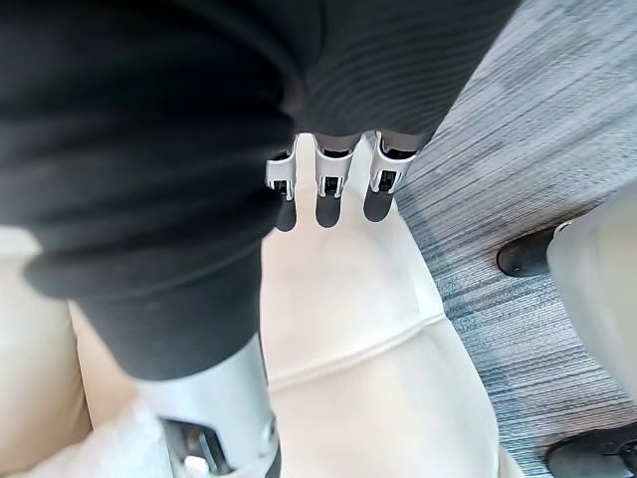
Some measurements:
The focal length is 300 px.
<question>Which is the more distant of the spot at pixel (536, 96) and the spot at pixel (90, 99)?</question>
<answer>Measured from the camera, the farther of the spot at pixel (536, 96) and the spot at pixel (90, 99) is the spot at pixel (536, 96).</answer>
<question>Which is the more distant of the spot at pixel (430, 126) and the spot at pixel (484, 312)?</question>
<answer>Measured from the camera, the farther of the spot at pixel (430, 126) and the spot at pixel (484, 312) is the spot at pixel (484, 312).</answer>
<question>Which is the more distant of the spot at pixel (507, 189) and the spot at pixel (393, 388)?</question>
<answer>Measured from the camera, the farther of the spot at pixel (507, 189) and the spot at pixel (393, 388) is the spot at pixel (507, 189).</answer>
